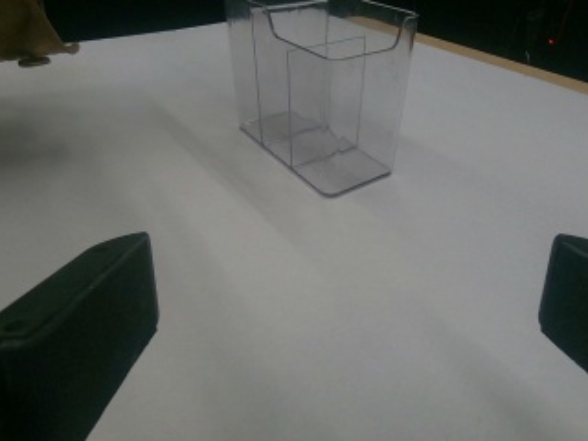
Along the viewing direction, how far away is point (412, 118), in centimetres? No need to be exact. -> 35
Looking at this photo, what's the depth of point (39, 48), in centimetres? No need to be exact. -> 30
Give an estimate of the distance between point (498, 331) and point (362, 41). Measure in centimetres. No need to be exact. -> 19
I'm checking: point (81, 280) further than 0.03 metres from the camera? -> Yes
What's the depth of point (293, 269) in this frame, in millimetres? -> 206
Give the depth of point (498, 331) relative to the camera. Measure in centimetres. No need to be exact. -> 18
